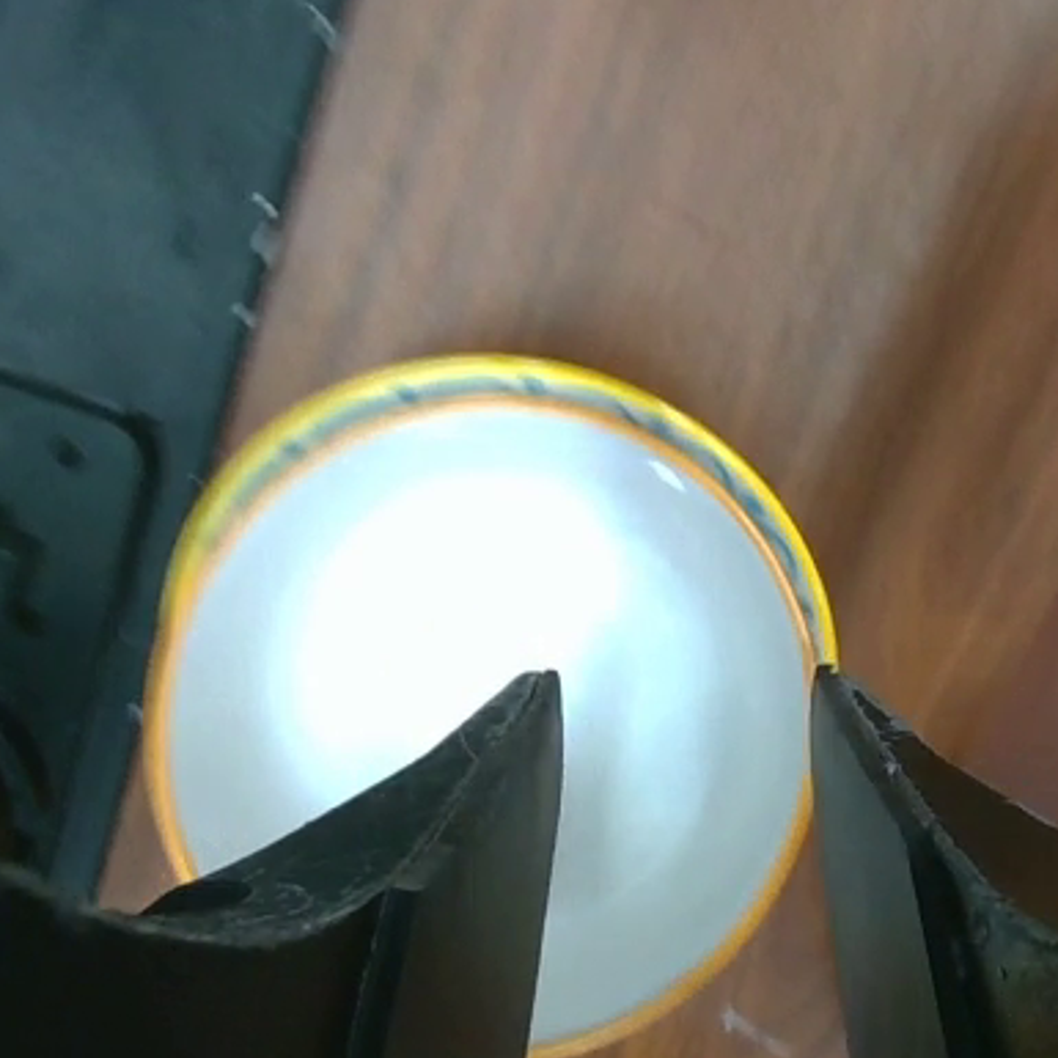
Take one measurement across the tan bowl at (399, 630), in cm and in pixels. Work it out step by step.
Real size ≈ 11.9 cm
Edges: (194, 517), (801, 839)
Size in pixels = √((801 - 194)² + (839 - 517)²) = 687 px
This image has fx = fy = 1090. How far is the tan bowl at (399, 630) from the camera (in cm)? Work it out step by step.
Depth = focal length · real size / size in pixels = 1090 · 11.9 / 687 = 18.9 cm
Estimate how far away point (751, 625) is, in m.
0.195
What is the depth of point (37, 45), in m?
0.207
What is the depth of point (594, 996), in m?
0.187
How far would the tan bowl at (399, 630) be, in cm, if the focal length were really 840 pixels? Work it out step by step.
Depth = focal length · real size / size in pixels = 840 · 11.9 / 687 = 14.6 cm
